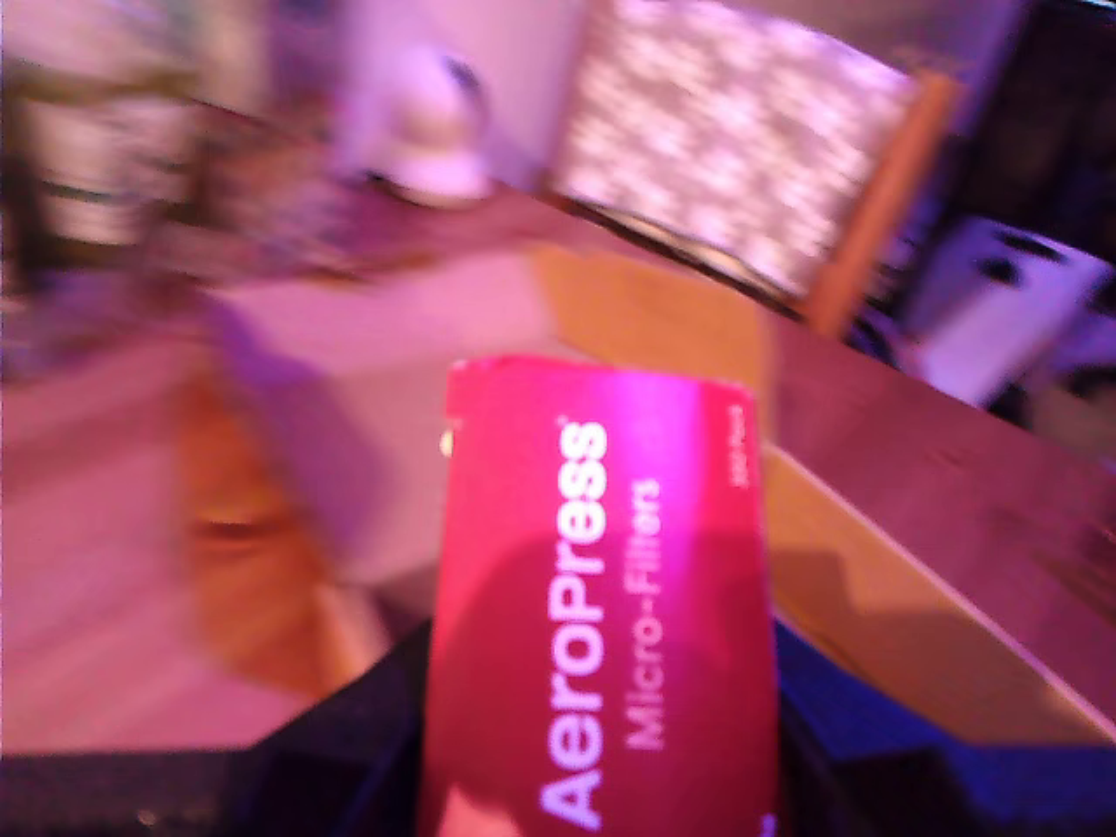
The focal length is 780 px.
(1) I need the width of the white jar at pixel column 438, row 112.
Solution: About 7.4 centimeters across.
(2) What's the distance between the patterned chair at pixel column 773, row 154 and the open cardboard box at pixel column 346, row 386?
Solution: Straight line: 42.2 centimeters.
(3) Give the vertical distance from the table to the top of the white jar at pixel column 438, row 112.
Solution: It reaches 10.8 centimeters.
